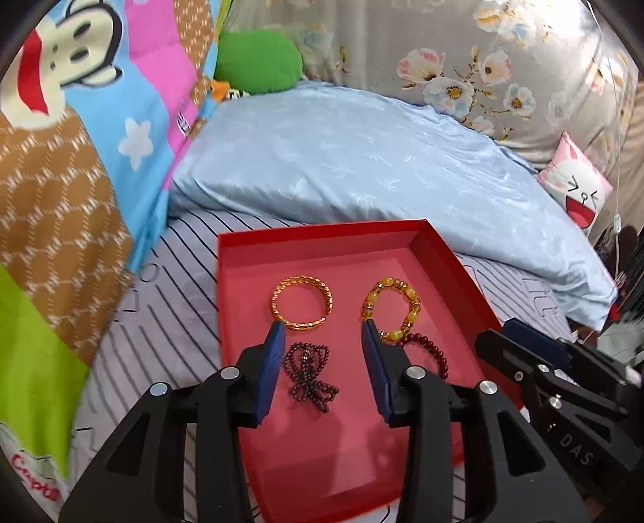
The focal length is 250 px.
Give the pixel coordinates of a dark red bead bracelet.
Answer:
(429, 348)

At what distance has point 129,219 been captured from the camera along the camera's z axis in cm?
21.2

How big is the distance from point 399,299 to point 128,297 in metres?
0.29

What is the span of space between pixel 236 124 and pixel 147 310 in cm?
39.1

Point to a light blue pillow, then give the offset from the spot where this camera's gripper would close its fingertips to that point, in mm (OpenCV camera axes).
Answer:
(362,161), offset (69, -202, 256)

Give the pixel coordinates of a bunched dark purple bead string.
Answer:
(312,376)

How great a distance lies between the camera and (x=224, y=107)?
0.50m

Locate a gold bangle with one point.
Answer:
(301,298)

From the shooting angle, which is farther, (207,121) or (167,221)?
(207,121)

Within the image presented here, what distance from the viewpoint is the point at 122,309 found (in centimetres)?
18.9

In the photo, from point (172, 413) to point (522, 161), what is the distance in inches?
51.70

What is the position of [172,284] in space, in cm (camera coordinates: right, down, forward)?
(-15.3, 2.4, 22.1)

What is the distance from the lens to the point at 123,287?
208 millimetres

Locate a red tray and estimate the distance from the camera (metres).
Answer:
(322, 237), 0.253 metres

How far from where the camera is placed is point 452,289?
250 millimetres

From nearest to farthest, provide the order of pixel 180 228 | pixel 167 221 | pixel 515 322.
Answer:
pixel 515 322 < pixel 180 228 < pixel 167 221

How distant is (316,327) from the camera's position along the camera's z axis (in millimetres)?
219

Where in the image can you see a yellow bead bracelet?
(393, 306)

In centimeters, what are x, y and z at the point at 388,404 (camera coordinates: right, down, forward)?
(2.1, 4.5, 6.6)

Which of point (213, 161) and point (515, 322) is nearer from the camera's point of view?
point (515, 322)

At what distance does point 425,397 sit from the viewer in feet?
0.21

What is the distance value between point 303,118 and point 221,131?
0.20 meters

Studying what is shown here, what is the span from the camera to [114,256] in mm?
190
